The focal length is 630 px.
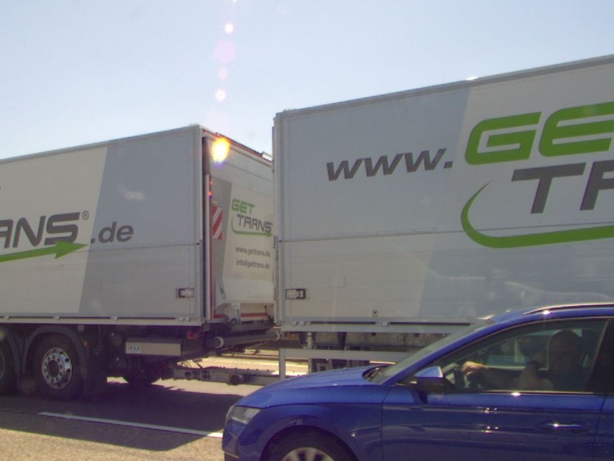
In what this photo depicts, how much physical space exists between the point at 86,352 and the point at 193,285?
207cm

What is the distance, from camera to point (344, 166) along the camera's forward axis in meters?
7.32

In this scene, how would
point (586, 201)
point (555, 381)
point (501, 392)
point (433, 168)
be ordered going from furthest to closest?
point (433, 168), point (586, 201), point (555, 381), point (501, 392)

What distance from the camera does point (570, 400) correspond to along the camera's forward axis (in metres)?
3.51

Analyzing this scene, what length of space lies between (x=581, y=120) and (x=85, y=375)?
666 centimetres

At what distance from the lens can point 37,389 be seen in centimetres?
965

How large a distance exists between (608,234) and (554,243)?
435 mm

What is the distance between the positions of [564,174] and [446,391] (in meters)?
3.61

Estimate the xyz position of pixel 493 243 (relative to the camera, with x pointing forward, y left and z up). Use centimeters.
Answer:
(669, -180, -15)

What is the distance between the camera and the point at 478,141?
6757mm

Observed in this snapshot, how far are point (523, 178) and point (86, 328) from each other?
19.6 feet

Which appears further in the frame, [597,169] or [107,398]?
[107,398]

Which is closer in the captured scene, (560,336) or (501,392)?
(501,392)

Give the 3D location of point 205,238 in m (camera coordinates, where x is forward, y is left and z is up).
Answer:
(7.95, 1.32, -0.10)

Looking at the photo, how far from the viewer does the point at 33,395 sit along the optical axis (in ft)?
30.0

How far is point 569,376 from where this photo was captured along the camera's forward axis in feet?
12.4

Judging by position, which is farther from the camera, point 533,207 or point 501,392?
point 533,207

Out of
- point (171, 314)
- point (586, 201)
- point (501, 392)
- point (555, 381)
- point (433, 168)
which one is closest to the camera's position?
point (501, 392)

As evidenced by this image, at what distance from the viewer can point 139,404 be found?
28.0 feet

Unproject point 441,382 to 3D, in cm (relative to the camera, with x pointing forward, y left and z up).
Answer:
(357, -72, -81)

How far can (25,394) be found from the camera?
9.31 m

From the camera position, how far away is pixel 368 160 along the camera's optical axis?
286 inches

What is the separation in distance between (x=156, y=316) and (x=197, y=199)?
1579mm
